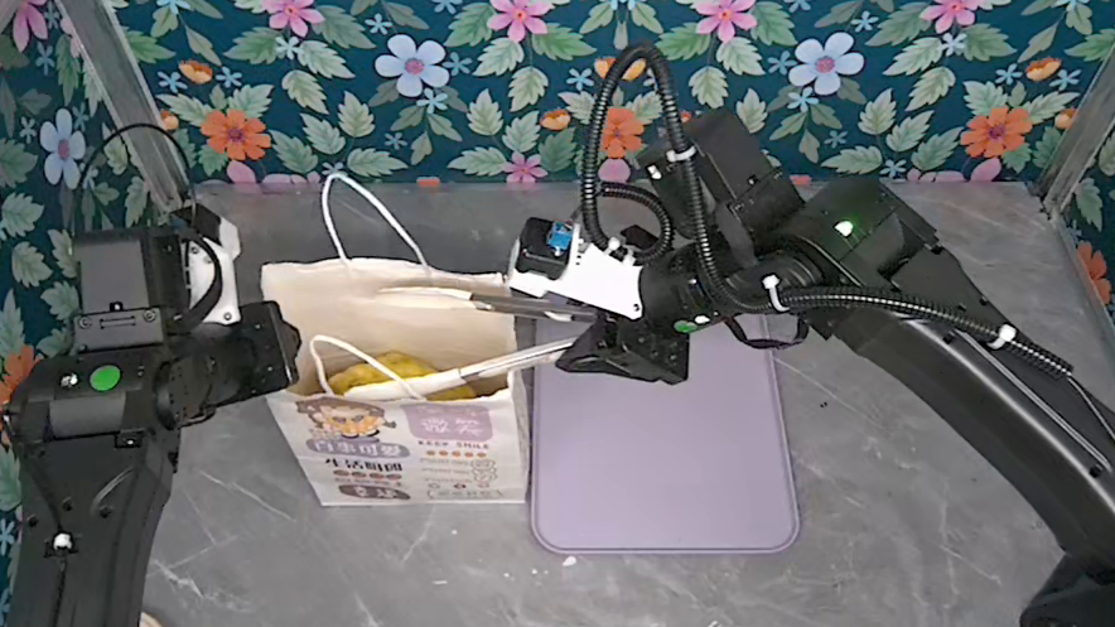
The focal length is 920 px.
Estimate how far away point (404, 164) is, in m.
1.245
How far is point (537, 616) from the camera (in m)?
0.887
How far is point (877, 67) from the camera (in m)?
1.126
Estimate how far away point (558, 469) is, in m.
0.971
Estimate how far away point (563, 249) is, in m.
0.594
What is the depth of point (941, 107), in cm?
115.7
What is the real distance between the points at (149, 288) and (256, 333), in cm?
10.8
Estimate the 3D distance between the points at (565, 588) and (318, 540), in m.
0.255
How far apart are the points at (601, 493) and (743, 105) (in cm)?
52.9
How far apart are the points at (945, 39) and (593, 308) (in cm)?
70.6
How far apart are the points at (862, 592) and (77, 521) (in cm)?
70.8
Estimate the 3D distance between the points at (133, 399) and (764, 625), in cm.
62.8
